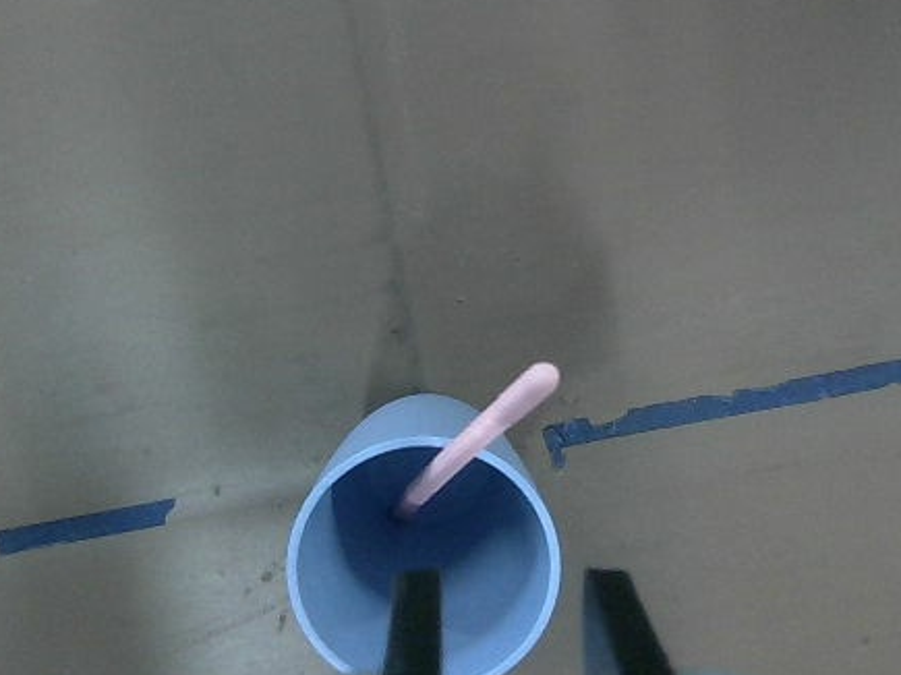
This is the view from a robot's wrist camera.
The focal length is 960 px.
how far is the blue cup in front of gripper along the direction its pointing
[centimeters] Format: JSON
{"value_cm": 19.9}
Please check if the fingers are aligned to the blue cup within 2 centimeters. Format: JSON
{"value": false}
